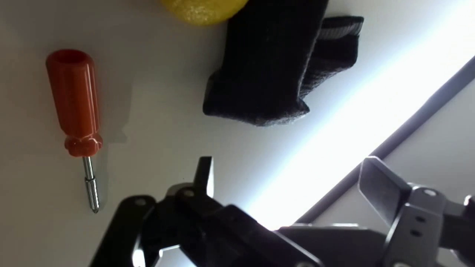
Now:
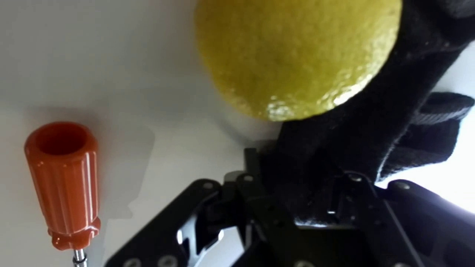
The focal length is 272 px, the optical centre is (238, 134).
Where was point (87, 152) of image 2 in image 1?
[87, 64]
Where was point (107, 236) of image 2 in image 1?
[108, 161]
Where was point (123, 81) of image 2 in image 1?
[106, 17]
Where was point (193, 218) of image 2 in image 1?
on the gripper
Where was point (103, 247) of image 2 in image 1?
[107, 172]
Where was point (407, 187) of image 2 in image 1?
on the gripper
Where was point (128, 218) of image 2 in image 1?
[123, 142]
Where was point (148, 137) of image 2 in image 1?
[130, 64]
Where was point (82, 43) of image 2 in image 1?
out of view
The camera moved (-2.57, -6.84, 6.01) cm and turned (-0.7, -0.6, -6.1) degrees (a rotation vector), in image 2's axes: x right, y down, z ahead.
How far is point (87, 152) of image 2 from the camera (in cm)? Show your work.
In image 1: (87, 64)
Lens distortion: small
With the camera's turn undone = (87, 64) rotated by (0.7, 0.6, 6.1) degrees = (99, 45)
Parallax in y = 45 − 152 = -107 px
Pixels from centre = 45 − 134 = -89 px
Depth = (focal length × move down − pixels from centre × move ahead) ÷ parallax = (272 × (-6.84) − (-89) × 6.01) ÷ (-107) = (-1860.48 − (-534.89)) ÷ (-107) = -1325.59 ÷ (-107) = 12.4 cm
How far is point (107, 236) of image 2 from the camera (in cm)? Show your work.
In image 1: (108, 161)
Lens distortion: small
With the camera's turn undone = (108, 161) rotated by (0.7, 0.6, 6.1) degrees = (110, 144)
Parallax in y = 144 − 236 = -92 px
Pixels from centre = 144 − 134 = 10 px
Depth = (focal length × move down − pixels from centre × move ahead) ÷ parallax = (272 × (-6.84) − 10 × 6.01) ÷ (-92) = (-1860.48 − 60.1) ÷ (-92) = -1920.58 ÷ (-92) = 20.9 cm
